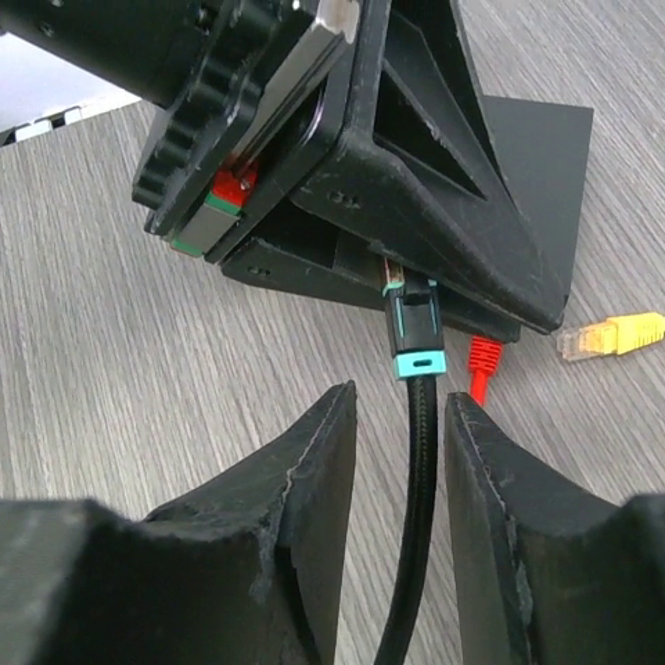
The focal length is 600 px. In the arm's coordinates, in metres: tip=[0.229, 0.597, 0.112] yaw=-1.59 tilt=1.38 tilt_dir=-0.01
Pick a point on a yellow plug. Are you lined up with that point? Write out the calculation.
Yellow plug: pixel (624, 333)
Where the gripper would land if lowered vertically: (412, 491)
Error right in the image ≈ 0.085 m
Error up in the image ≈ 0.057 m
Image right, in the arm's axes = (cos(yaw), sin(yaw)) = (cos(-1.59), sin(-1.59)) = (-0.019, -1.000)
Image up, in the arm's axes = (-sin(yaw), cos(yaw)) = (1.000, -0.019)
Move = error right × image right + error up × image up = 0.085 × (-0.019, -1.000) + 0.057 × (1.000, -0.019) = (0.055, -0.086) m
Goal = tip + move = (0.229, 0.597) + (0.055, -0.086) = (0.284, 0.511) m
Distance to move = √(0.055² + (-0.086)²) = 0.102 m
Lined up (within 0.02 m)? 0.102 ≥ 0.02, so no
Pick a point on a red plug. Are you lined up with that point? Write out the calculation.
Red plug: pixel (485, 353)
Where the gripper would land if lowered vertically: (412, 491)
Error right in the image ≈ 0.030 m
Error up in the image ≈ 0.049 m
Image right, in the arm's axes = (cos(yaw), sin(yaw)) = (cos(-1.59), sin(-1.59)) = (-0.019, -1.000)
Image up, in the arm's axes = (-sin(yaw), cos(yaw)) = (1.000, -0.019)
Move = error right × image right + error up × image up = 0.030 × (-0.019, -1.000) + 0.049 × (1.000, -0.019) = (0.048, -0.031) m
Goal = tip + move = (0.229, 0.597) + (0.048, -0.031) = (0.277, 0.566) m
Distance to move = √(0.048² + (-0.031)²) = 0.057 m
Lined up (within 0.02 m)? 0.057 ≥ 0.02, so no
